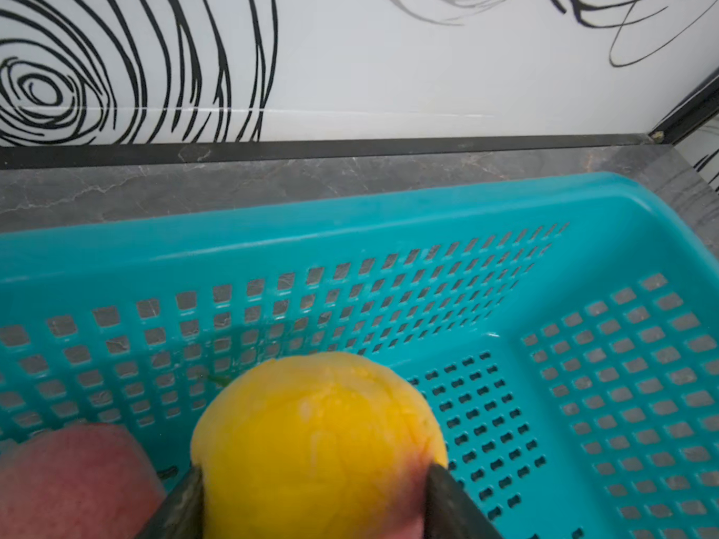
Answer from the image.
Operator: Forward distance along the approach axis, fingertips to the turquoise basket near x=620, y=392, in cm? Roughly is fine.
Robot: 8
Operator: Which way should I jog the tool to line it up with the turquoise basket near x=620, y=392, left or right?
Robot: right
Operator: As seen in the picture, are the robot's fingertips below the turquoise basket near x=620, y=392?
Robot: yes
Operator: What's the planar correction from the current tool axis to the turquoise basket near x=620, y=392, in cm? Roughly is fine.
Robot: right by 17 and down by 5
